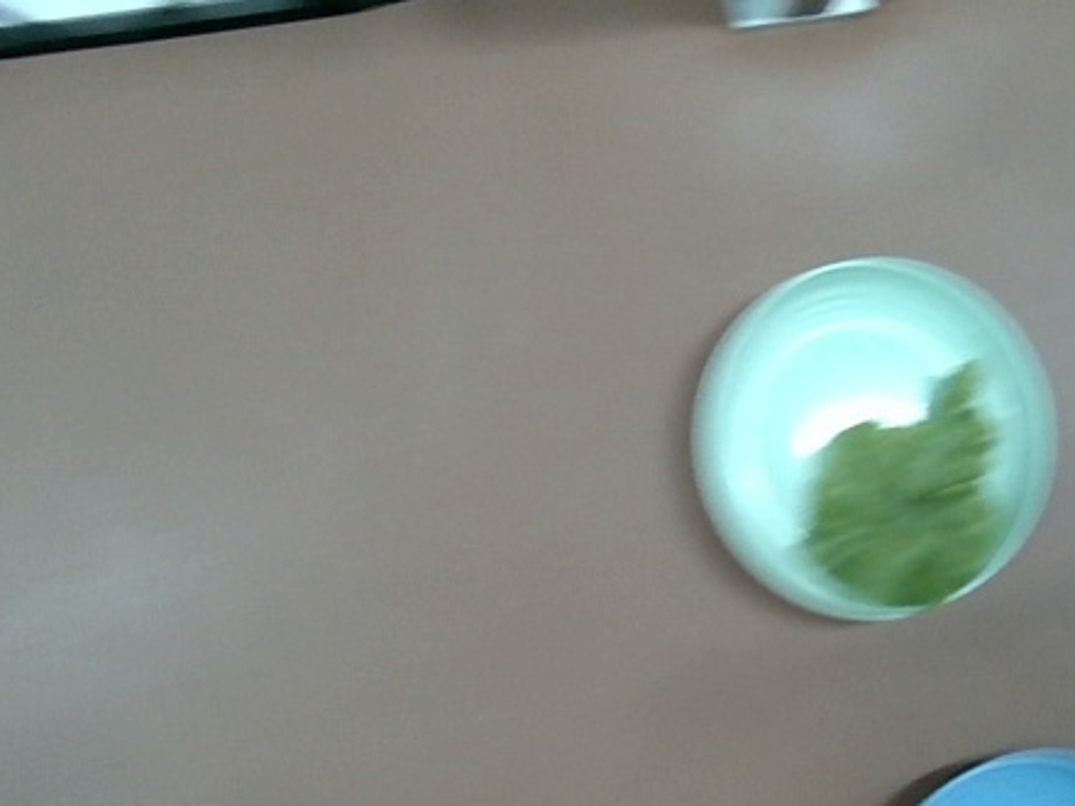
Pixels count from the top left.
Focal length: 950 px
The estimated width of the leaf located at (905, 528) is 11.4cm.
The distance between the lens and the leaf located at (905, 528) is 53.2cm.
